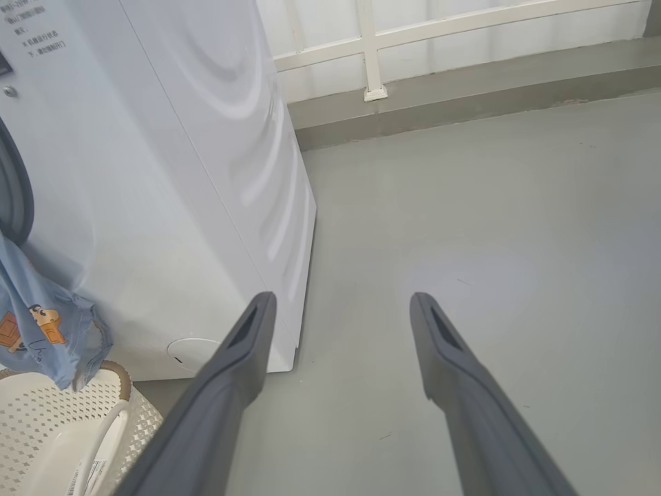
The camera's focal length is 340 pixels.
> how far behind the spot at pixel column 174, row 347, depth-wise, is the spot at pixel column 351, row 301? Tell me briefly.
4.8 inches, approximately.
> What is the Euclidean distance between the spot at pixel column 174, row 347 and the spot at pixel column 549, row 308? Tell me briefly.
Roughly 20.4 inches in a straight line.
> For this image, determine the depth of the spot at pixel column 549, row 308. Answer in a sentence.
It's about 18.2 inches away.
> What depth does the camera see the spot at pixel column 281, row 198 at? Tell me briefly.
About 20.0 inches from the camera.
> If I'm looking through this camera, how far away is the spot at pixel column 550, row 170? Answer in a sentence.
That's 26.9 inches.
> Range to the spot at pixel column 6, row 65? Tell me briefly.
Somewhere near 8.9 inches.
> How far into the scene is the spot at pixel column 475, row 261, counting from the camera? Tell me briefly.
22.0 inches or so.
